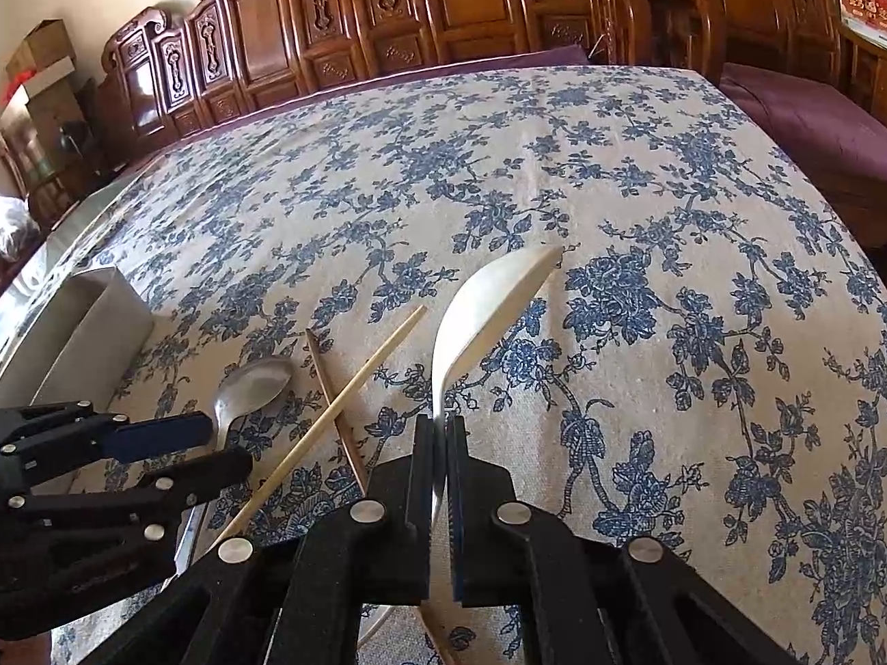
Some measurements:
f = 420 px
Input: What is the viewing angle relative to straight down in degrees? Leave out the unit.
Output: 43
